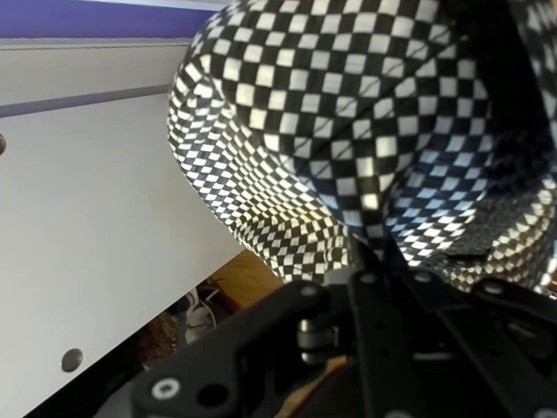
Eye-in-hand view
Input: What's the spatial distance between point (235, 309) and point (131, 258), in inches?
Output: ~38.8 inches.
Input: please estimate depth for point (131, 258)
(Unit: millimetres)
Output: ~1342 millimetres.
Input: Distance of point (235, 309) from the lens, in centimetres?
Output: ~222.6 centimetres.
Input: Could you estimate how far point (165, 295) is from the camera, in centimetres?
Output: ~149.8 centimetres.
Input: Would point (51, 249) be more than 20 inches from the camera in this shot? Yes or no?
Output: Yes.
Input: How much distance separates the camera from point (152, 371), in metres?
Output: ~0.091 metres.
